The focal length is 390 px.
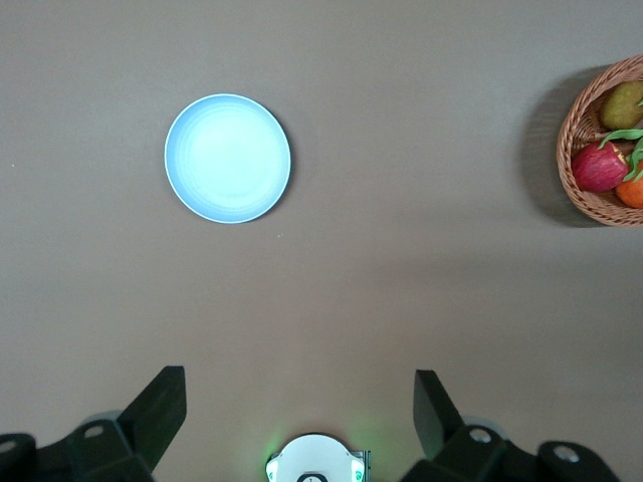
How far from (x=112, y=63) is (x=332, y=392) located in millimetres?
670

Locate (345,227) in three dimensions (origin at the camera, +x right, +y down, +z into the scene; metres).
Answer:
(0.034, -0.030, 0.655)

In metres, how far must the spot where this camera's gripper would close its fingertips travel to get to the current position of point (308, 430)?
0.649

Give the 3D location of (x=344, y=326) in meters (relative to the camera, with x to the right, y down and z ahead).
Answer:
(0.035, 0.145, 0.695)

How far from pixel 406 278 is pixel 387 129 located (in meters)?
0.252

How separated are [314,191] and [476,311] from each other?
13.87 inches

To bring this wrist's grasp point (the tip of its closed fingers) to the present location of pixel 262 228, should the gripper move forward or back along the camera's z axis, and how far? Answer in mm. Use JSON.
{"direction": "forward", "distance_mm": 495}

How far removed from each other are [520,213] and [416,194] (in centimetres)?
17.8

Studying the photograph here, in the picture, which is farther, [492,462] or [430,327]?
[430,327]

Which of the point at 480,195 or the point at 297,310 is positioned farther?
the point at 297,310

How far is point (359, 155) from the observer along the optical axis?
2.064 feet

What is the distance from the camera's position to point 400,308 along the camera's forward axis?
68.4 cm

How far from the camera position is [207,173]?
63.3cm

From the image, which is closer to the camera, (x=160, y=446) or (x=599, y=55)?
(x=160, y=446)

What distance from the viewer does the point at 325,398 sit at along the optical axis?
0.727 metres

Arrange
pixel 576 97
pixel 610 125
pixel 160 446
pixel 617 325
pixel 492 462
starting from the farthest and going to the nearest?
1. pixel 617 325
2. pixel 576 97
3. pixel 610 125
4. pixel 160 446
5. pixel 492 462

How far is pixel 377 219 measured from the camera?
2.136 feet

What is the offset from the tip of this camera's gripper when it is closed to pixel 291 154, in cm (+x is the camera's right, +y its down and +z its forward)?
(-4.3, -21.0, 46.6)

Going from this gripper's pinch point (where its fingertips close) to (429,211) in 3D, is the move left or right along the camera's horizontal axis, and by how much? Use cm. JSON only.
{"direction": "right", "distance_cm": 18.4}

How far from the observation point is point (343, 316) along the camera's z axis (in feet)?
2.266

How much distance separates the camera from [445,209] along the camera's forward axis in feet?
2.116

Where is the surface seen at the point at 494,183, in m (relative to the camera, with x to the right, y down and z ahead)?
(0.278, -0.102, 0.634)

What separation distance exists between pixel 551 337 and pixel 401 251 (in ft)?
1.034

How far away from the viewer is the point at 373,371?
28.03 inches

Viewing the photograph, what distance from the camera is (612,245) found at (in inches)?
25.68

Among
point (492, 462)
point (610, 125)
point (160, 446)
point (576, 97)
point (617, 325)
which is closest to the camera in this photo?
point (492, 462)

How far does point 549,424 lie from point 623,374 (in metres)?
0.160
